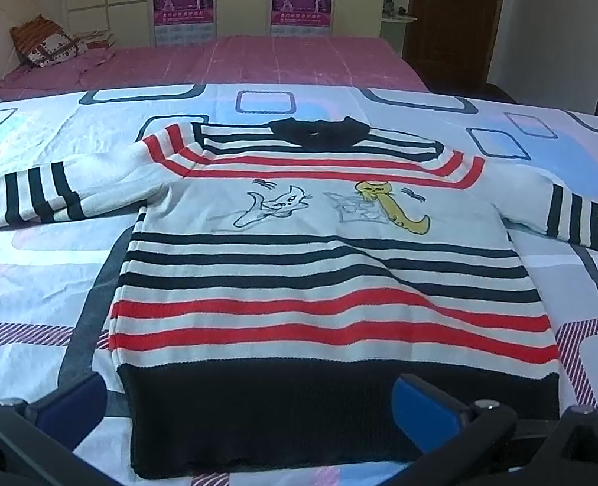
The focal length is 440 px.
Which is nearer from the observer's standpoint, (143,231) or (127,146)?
(143,231)

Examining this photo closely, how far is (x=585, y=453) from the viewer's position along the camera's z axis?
7.7 cm

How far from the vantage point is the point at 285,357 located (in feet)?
1.083

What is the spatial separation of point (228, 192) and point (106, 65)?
178.6 centimetres

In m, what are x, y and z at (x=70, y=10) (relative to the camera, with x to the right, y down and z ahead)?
(-1.408, -1.524, 2.250)

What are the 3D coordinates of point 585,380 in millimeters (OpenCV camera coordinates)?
(270, 120, 331)

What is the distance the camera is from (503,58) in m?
3.259

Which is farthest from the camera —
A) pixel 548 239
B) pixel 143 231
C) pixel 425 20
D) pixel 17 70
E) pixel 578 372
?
pixel 425 20

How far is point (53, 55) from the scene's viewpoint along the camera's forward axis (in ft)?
5.692

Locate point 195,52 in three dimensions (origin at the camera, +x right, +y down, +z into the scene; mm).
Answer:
(-471, -914, 1925)

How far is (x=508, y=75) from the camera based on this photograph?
3.231 m

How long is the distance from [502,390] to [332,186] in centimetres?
31.5

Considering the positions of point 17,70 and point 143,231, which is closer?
point 143,231

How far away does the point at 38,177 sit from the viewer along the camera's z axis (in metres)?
0.505

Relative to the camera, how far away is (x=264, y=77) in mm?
1548

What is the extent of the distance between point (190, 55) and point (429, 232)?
1.790 m

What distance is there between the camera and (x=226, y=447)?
268mm

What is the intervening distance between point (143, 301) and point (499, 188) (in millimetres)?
493

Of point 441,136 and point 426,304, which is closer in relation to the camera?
point 426,304

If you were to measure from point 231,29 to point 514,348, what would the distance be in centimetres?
270.0

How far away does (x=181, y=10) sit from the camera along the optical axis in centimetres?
242.2

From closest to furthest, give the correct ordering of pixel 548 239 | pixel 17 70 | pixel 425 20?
pixel 548 239 < pixel 17 70 < pixel 425 20

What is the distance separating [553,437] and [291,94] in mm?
793
